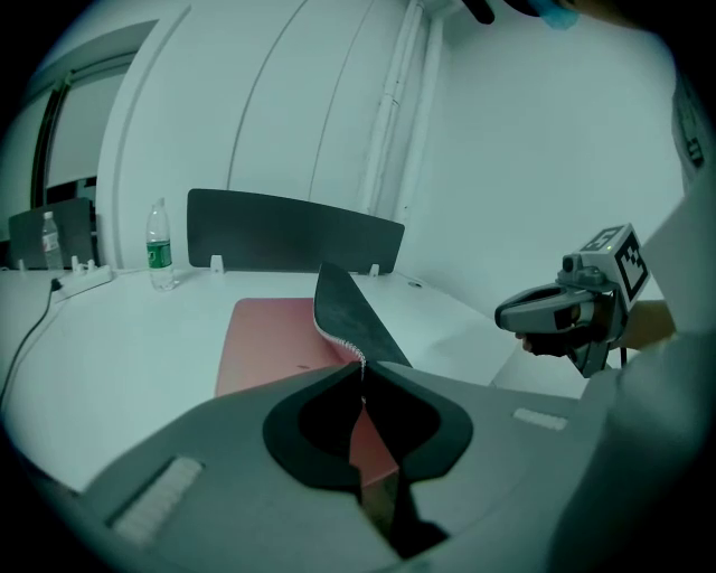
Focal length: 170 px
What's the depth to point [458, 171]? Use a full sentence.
Point [458, 171] appears at a camera distance of 27.6 in.
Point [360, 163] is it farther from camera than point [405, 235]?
no
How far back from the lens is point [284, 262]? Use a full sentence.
Seen from the camera, point [284, 262] lies at a depth of 21.4 in.
